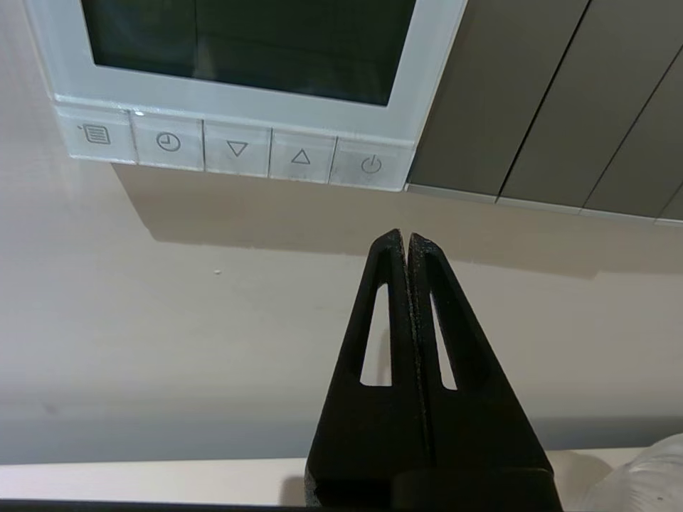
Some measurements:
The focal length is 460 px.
At which pixel can you see a panel, and how far away, in cm? -> (246, 43), 10 cm
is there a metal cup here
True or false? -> False.
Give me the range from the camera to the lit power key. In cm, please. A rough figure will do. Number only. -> Not in the image.
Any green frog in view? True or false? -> False.
